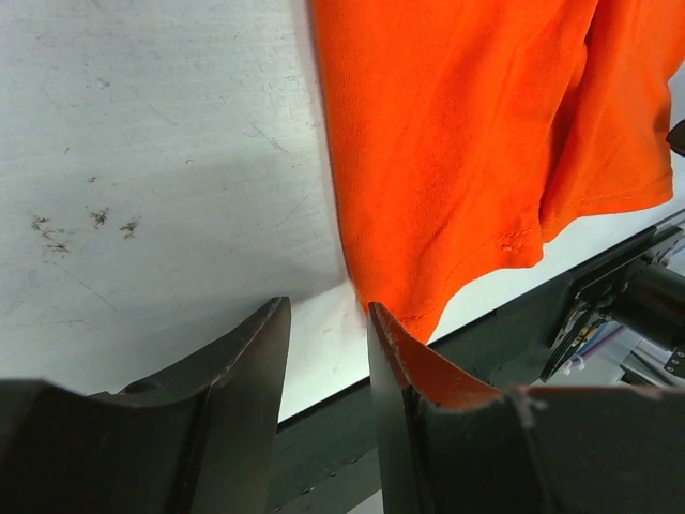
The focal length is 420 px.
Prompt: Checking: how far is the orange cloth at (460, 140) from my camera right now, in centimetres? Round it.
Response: 15 centimetres

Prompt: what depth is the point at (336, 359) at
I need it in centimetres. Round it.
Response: 19 centimetres

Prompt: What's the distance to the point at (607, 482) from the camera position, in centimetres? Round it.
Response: 3 centimetres

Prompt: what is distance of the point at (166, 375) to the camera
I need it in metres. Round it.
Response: 0.08 metres

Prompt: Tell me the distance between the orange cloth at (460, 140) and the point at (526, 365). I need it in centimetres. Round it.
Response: 28 centimetres

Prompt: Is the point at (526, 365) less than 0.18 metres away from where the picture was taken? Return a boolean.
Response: false

